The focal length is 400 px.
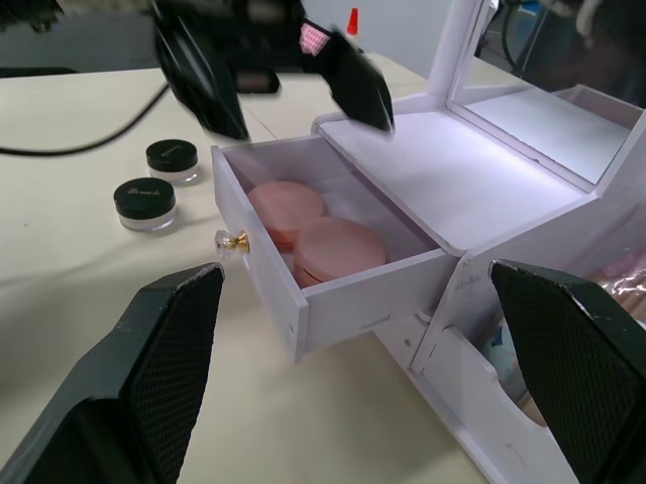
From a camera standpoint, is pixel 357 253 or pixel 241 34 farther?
pixel 357 253

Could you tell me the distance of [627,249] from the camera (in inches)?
10.10

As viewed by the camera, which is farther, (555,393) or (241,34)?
(241,34)

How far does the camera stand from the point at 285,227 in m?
0.249

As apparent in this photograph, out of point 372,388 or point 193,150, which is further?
point 193,150

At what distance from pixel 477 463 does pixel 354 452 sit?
0.074m

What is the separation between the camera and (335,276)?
0.216m

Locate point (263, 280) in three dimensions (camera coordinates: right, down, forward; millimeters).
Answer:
(-32, 24, 216)

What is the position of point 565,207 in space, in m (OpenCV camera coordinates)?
(0.141, -0.017, 0.230)

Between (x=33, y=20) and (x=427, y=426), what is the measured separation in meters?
0.342

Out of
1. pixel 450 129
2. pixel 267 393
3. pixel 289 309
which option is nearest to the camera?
pixel 289 309

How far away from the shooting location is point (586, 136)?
320mm

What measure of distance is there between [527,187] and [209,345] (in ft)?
0.808

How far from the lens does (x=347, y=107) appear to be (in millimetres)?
216

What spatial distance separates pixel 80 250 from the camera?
0.338 metres

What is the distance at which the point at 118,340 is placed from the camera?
0.063 metres

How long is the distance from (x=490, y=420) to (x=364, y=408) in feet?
0.254

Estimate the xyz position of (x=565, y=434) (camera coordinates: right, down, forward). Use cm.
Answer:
(4.5, 3.7, 7.4)

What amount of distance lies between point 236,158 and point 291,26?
0.321 feet

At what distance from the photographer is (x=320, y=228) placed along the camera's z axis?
0.249m

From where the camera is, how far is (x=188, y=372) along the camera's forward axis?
74mm

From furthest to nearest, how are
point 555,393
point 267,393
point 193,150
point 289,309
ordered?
point 193,150, point 267,393, point 289,309, point 555,393

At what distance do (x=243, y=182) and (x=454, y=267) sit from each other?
0.155 metres
